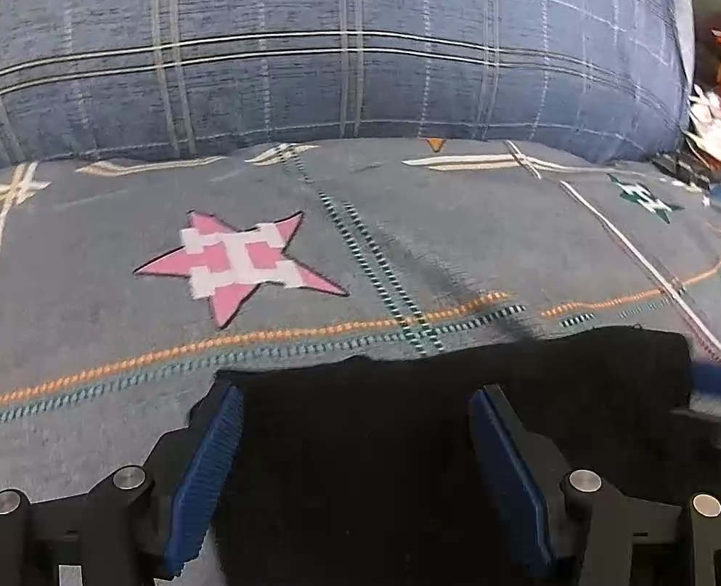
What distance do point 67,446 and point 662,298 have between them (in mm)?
377

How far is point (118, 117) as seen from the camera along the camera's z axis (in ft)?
0.99

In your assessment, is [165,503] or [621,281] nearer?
[165,503]

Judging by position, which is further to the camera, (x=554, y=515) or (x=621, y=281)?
(x=621, y=281)

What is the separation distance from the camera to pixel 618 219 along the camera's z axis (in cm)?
36.6

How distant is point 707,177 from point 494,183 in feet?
1.60

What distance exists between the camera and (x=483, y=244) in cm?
28.8

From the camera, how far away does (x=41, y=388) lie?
0.15 meters

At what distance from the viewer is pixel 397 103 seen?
393 mm

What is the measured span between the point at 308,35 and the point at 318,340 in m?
0.27

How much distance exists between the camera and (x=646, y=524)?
0.07 m

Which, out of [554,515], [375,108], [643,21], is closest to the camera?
[554,515]

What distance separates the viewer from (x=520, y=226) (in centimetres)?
31.5

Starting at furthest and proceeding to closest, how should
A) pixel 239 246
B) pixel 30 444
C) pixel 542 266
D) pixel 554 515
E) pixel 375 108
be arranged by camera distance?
pixel 375 108
pixel 542 266
pixel 239 246
pixel 30 444
pixel 554 515

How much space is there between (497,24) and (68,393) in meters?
0.47

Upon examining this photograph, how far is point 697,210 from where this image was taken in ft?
1.49

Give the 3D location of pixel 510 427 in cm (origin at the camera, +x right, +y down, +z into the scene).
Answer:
(3.5, 3.1, 9.7)

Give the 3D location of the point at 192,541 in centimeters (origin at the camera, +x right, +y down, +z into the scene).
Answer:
(-3.2, 4.7, 7.2)

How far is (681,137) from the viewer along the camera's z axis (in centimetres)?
60.0

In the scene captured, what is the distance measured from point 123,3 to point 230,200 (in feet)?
0.61

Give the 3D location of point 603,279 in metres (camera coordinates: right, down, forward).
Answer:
(0.171, -0.009, 0.285)

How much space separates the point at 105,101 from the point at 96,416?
0.848 ft
